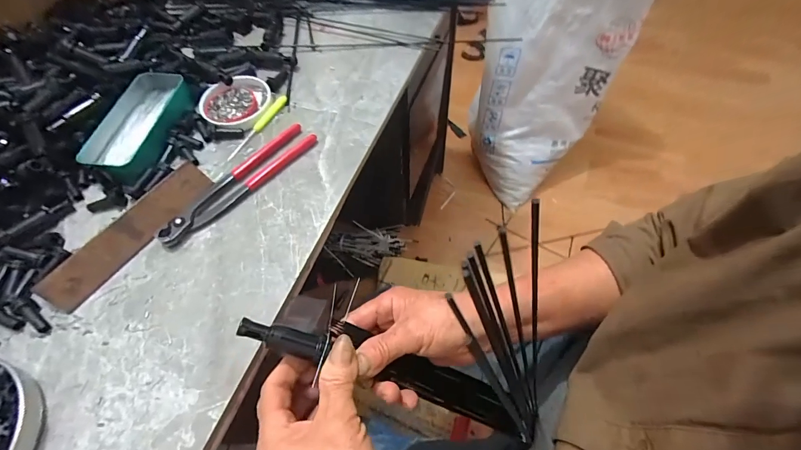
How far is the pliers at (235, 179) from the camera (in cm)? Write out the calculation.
Edges: (163, 247), (312, 133)
Physical size parallel to the image plane ≈ 21.0 cm
Size in pixels = √((312 − 163)² + (247 − 133)²) = 188 px
Focal length ≈ 360 px
Distance = focal length × physical size / size in pixels = 360 × 21.0 / 188 = 40.2 cm
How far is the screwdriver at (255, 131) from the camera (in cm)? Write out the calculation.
Edges: (286, 95), (226, 161)
Physical size parallel to the image plane ≈ 11.1 cm
Size in pixels = √((286 − 226)² + (161 − 95)²) = 89 px
Distance = focal length × physical size / size in pixels = 360 × 11.1 / 89 = 44.9 cm
